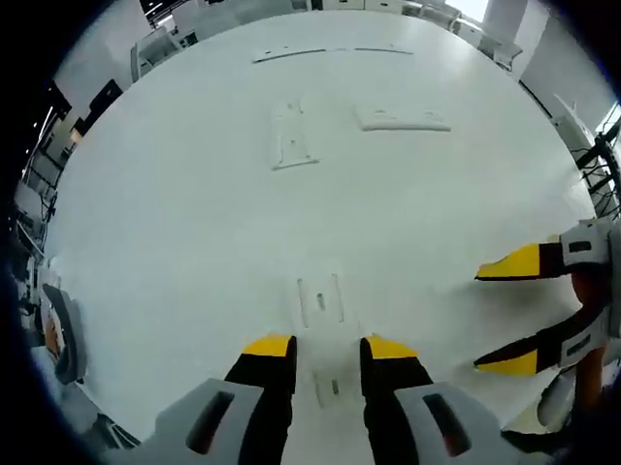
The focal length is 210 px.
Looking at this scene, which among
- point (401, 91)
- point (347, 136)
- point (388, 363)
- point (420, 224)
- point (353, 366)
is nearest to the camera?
point (388, 363)

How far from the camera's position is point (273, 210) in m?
0.15

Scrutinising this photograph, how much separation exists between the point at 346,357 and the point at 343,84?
279mm

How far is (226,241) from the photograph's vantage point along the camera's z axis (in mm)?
146

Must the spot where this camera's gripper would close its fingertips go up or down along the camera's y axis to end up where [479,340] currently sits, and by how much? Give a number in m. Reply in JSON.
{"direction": "down", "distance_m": 0.031}

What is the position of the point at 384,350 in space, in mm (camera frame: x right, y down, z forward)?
(30, 54, 87)

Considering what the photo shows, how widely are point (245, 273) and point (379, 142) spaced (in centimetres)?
15.8

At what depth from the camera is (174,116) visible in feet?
0.69

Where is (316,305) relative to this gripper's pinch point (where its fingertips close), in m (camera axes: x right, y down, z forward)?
(-0.002, -0.007, 0.007)

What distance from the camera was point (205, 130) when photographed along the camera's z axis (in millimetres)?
187

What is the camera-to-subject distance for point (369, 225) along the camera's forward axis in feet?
0.47

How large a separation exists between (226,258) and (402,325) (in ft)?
0.45

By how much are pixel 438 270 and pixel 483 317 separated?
6.2 cm

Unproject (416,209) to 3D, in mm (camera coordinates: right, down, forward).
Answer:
(72, -23, 146)

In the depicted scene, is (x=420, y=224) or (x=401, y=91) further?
(x=401, y=91)

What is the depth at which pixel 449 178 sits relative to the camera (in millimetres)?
154

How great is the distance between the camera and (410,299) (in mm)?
128

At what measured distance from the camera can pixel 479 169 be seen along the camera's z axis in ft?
0.51

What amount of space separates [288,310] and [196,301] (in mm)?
77

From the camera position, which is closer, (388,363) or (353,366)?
(388,363)

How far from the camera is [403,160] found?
160mm

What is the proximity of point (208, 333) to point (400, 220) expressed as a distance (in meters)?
0.17

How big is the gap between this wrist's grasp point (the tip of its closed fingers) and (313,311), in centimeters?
0.8

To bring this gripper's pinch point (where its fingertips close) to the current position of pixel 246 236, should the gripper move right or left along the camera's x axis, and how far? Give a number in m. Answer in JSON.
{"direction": "left", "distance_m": 0.055}

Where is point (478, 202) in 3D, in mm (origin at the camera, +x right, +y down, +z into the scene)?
(142, -34, 146)

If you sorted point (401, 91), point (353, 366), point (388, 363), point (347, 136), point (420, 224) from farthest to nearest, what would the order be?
point (401, 91), point (347, 136), point (420, 224), point (353, 366), point (388, 363)

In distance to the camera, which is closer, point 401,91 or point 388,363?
point 388,363
